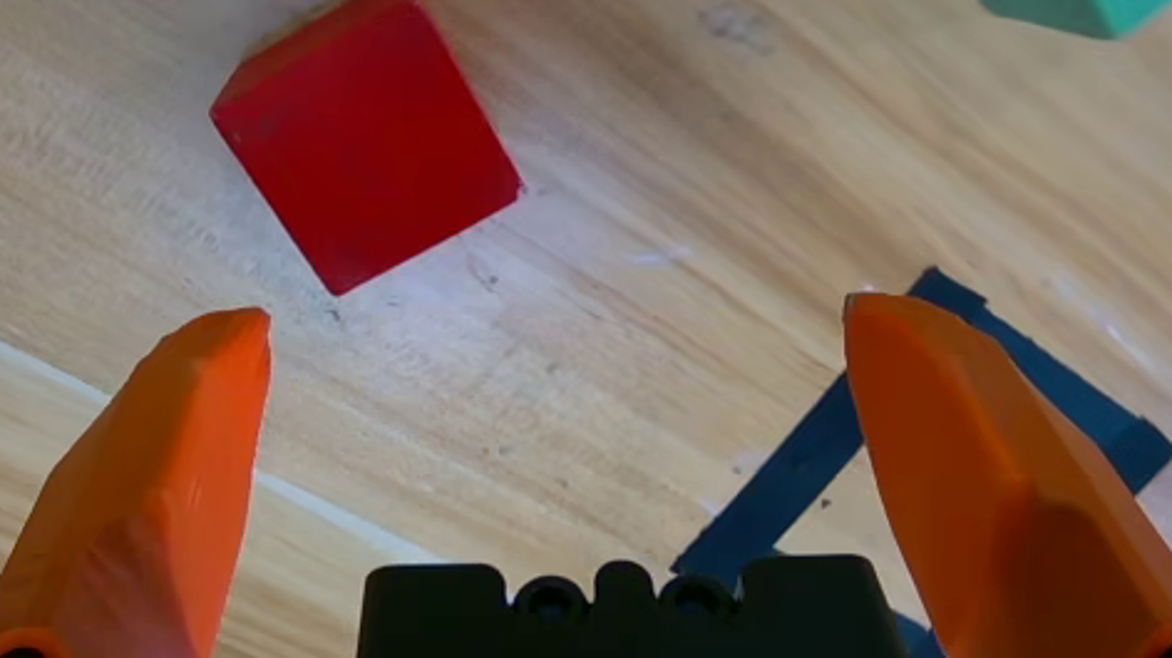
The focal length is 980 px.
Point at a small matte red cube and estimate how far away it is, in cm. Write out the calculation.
Location: (353, 120)
Edges: (263, 195), (465, 83)
Apparent size = √((465 - 263)² + (195 - 83)²) = 231 px
True size ≈ 3.9 cm
Depth = focal length × true size / apparent size = 980 × 3.9 / 231 = 16.5 cm
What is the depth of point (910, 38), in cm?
21.2
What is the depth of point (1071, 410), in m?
0.255
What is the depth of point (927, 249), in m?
0.233
